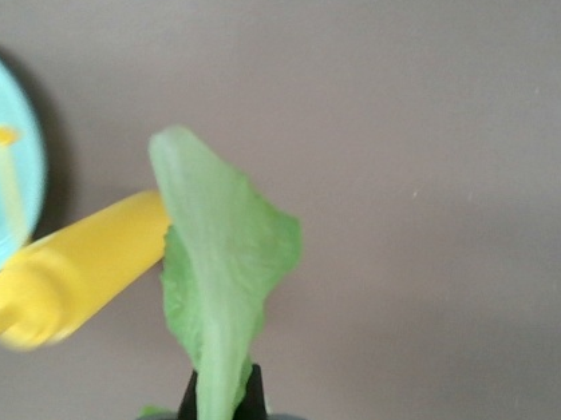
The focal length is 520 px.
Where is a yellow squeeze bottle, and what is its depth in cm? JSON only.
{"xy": [64, 277], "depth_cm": 23.8}
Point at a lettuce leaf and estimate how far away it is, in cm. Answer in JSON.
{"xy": [233, 245], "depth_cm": 14.5}
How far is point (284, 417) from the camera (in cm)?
13.0
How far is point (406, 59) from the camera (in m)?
0.311
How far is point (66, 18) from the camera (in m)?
0.352
